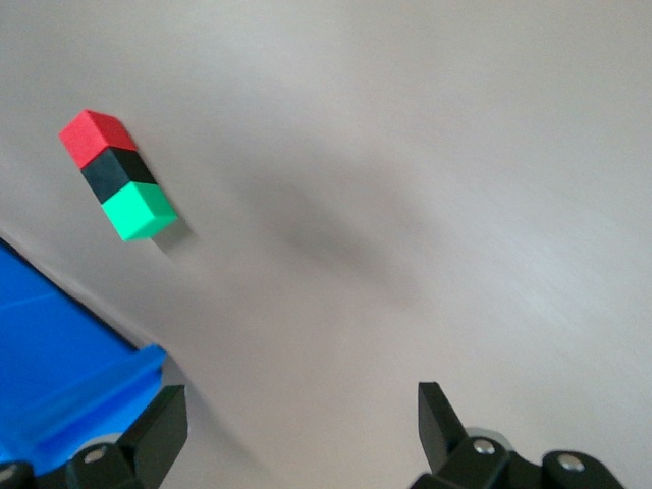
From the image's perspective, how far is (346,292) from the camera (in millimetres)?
321

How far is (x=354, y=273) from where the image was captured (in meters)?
0.318

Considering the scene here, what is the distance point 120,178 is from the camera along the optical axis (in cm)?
31.0

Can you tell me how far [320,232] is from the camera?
32.0 cm

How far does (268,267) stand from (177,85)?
17.3 centimetres

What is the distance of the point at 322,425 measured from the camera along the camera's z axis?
33.9 cm

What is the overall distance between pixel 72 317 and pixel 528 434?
39.8 centimetres

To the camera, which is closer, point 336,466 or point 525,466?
point 525,466

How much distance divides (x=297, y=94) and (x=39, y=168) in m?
0.262

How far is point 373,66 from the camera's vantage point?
0.977ft

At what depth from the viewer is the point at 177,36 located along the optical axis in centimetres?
32.6

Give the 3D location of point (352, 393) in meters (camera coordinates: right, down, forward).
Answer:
(0.020, 0.124, 0.330)

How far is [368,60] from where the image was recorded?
0.978ft

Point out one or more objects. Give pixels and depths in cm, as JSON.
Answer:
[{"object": "red cube", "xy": [93, 134], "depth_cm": 31.2}, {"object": "blue bin", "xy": [61, 378], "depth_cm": 28.4}]

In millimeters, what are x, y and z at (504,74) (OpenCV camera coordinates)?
(126, -122, 279)

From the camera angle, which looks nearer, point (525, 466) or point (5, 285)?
point (525, 466)

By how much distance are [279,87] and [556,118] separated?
20.7 centimetres
